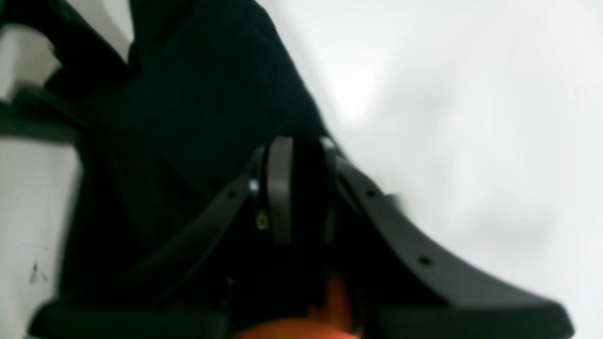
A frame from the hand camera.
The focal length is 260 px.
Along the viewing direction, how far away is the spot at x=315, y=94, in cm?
18.0

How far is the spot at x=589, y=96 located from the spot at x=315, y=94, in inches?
6.6

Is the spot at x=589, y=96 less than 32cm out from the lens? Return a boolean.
True

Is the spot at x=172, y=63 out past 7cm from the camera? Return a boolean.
True

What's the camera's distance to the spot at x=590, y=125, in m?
0.148

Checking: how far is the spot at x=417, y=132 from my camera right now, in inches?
6.4

